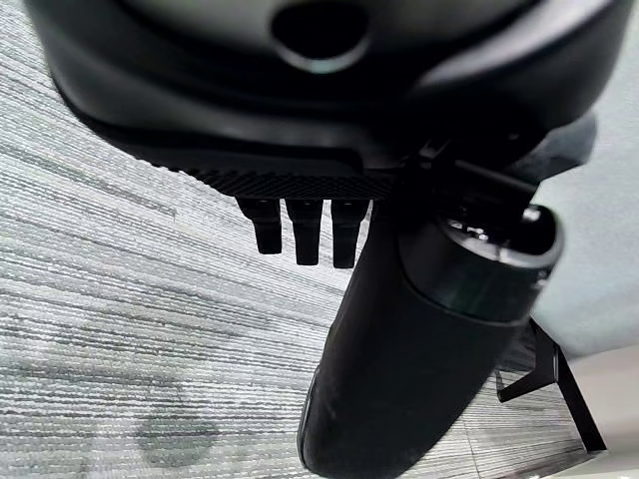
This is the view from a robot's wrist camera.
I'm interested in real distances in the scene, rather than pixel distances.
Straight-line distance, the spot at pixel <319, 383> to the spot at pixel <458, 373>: four centimetres.
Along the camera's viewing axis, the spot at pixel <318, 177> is six centimetres out.
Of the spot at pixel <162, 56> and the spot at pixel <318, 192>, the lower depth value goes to the spot at pixel <162, 56>.
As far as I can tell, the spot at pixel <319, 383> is eight centimetres from the camera.
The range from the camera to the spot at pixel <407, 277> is six centimetres.
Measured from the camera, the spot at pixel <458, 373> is six centimetres away.
